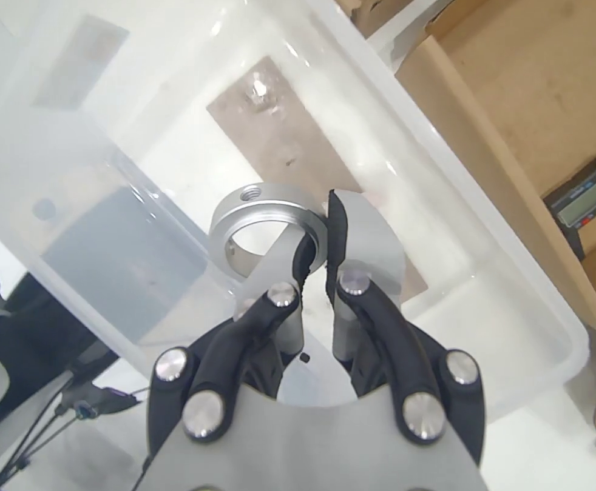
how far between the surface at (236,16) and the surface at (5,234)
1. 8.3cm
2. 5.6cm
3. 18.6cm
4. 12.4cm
3. 18.6cm
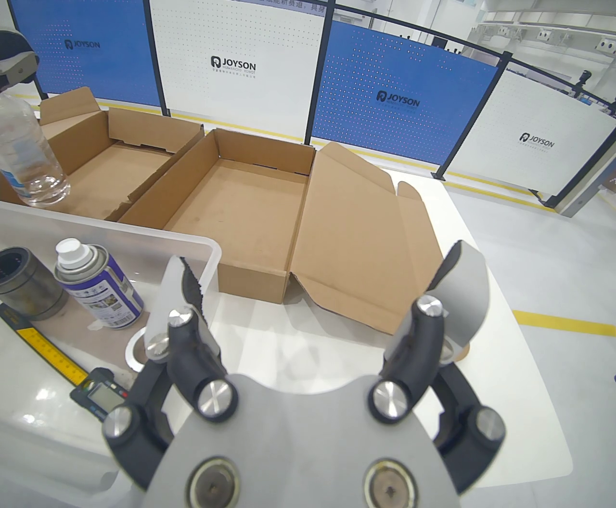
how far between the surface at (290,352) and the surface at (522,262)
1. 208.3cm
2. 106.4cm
1. 208.3cm
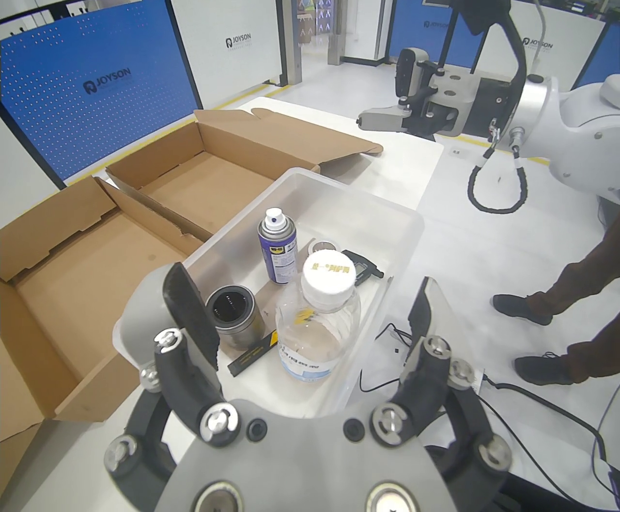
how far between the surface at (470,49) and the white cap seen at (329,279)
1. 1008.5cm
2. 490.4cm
2. 490.4cm
